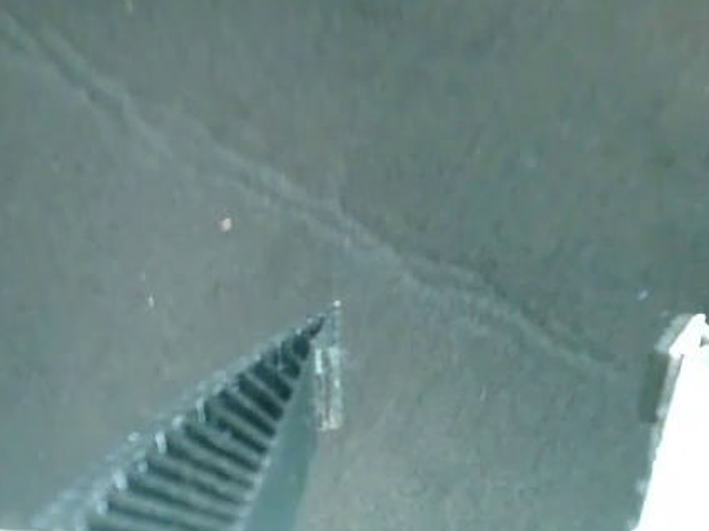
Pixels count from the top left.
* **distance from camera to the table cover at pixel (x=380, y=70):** 21 cm
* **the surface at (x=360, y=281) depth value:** 21 cm
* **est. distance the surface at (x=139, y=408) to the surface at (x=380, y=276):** 8 cm
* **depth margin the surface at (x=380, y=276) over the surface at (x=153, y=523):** 12 cm
